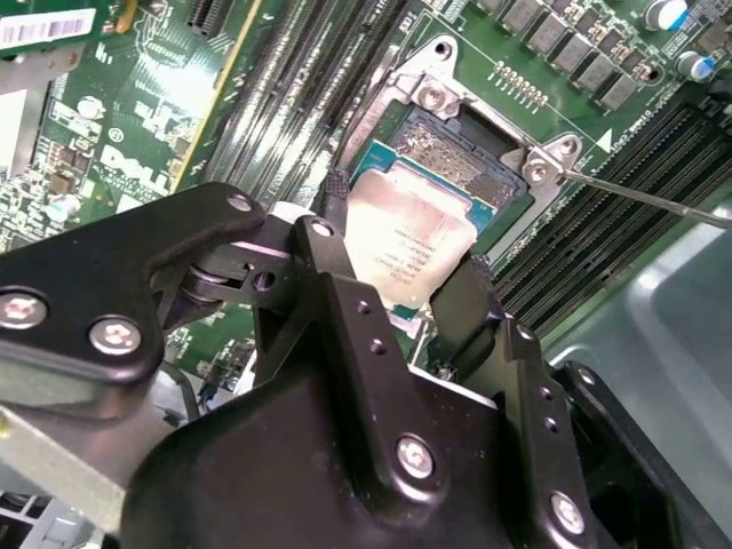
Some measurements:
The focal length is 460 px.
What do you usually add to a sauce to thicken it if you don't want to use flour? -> Cornstarch mixed with cold water
distance from camera to the open socket near (458, 154)? Answer in a sentence. -> Its depth is about 16.1 cm.
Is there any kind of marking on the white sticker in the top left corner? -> Yes, it has a barcode made of thin dark vertical lines.
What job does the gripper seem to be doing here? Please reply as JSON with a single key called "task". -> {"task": "placing a processor into or removing it from a motherboard socket"}
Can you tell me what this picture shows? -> A black mechanical gripper holds a shiny metal-topped chip near an open socket on a green circuit board.
Please report the distance between the lens and the spot at (667, 256). Tell me briefly. -> Looks like 18.0 cm.
